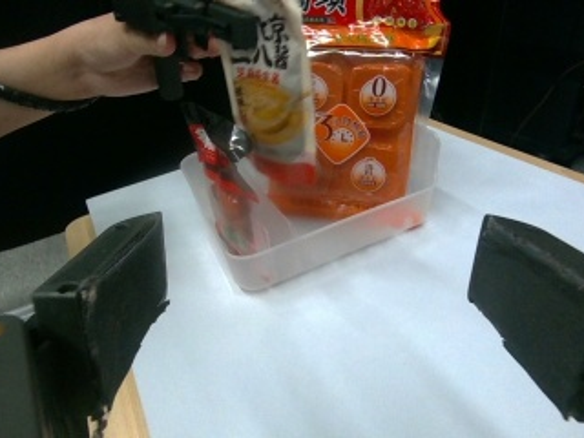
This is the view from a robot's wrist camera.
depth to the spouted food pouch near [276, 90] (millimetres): 289
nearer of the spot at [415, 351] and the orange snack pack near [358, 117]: spot at [415, 351]
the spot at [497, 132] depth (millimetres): 1530
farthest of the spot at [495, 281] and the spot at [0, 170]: spot at [0, 170]
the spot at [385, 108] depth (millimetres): 395
